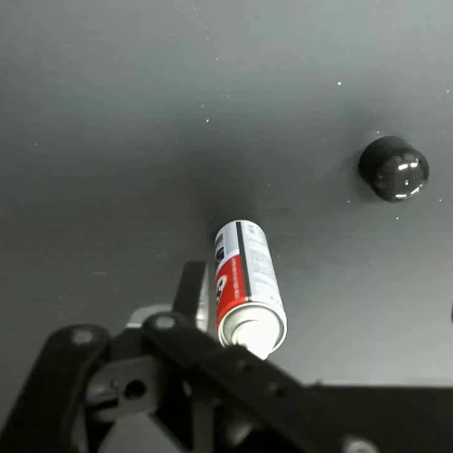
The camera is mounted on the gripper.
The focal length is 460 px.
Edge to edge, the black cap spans 6.5 cm.
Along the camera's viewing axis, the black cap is 40.1 cm out.
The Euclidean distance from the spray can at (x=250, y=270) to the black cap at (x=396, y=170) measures 15.5 cm.
